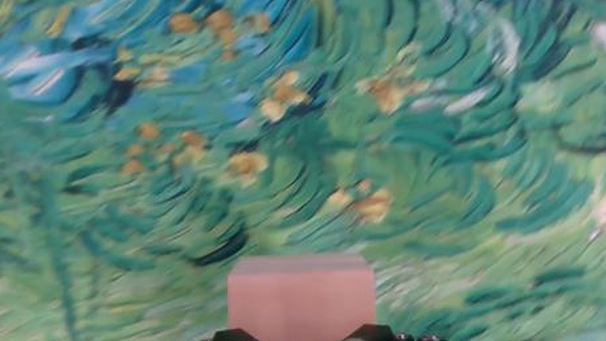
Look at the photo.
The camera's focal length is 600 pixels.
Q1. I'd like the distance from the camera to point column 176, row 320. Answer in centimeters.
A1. Approximately 35.4 centimeters.

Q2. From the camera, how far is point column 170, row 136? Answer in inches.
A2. It's roughly 13.7 inches from the lens.

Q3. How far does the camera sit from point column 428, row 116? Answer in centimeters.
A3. I'd say 35.7 centimeters.

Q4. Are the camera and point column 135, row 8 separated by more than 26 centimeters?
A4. yes

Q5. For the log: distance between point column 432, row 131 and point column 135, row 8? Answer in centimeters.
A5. About 18.6 centimeters apart.

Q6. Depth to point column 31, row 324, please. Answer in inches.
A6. The camera is 13.8 inches from point column 31, row 324.

